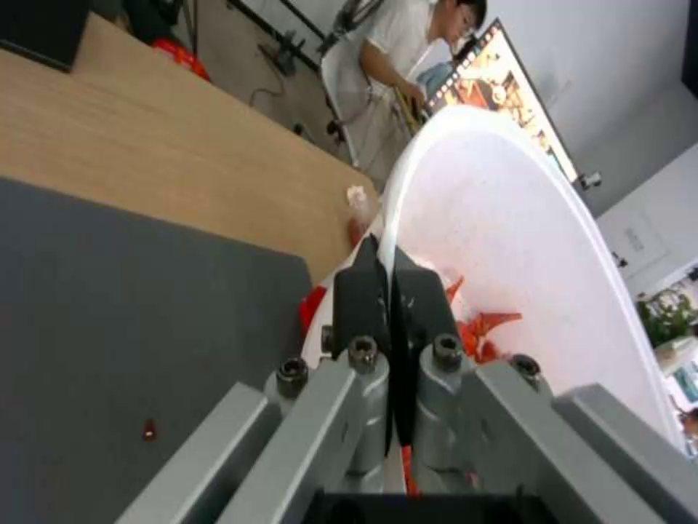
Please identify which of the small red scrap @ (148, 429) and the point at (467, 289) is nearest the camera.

the point at (467, 289)

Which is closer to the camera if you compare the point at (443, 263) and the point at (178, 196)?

the point at (443, 263)

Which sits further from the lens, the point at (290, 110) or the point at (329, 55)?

the point at (290, 110)

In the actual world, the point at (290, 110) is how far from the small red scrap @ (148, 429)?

260.4 cm

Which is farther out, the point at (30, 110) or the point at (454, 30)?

the point at (454, 30)

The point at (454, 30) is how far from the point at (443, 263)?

203.3 cm

